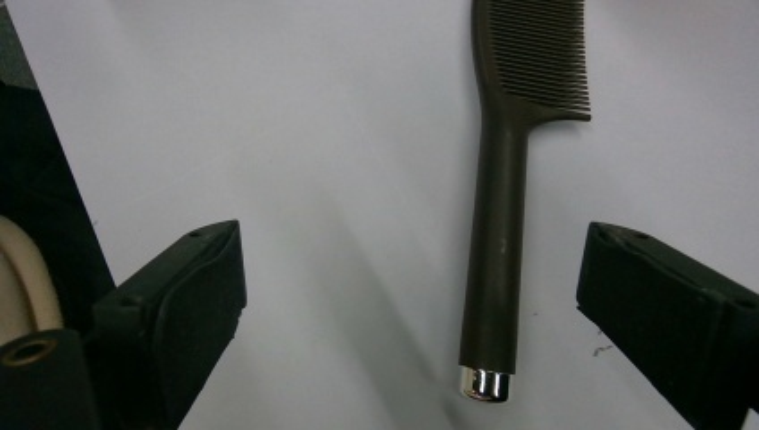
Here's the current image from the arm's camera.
true width of the handle at (491,309) = 17 mm
nearest to cam (the dark plastic comb at (528,38)|the handle at (491,309)) = The handle
est. length of the handle at (491,309) = 96 mm
